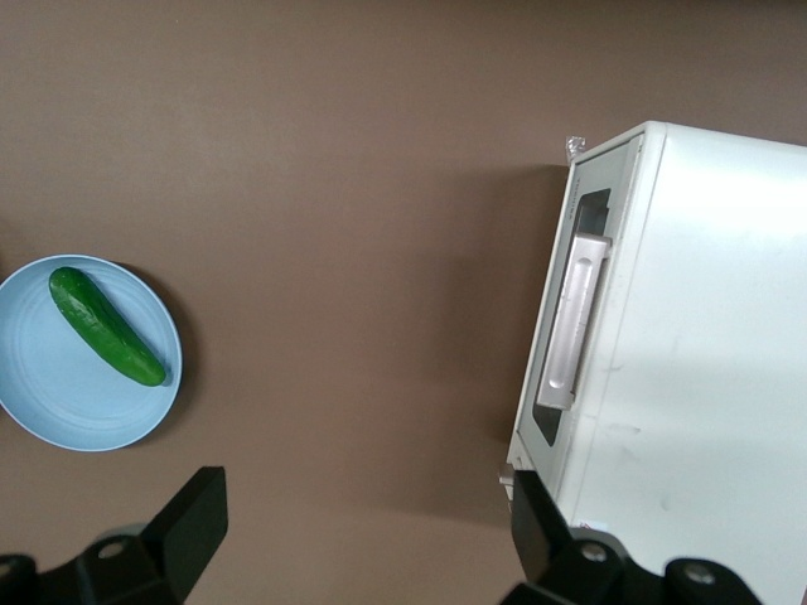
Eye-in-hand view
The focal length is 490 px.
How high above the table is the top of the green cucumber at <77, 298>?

Its top is 4.4 centimeters up.

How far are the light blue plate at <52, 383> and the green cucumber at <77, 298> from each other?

Best guess: 13.0 centimeters.

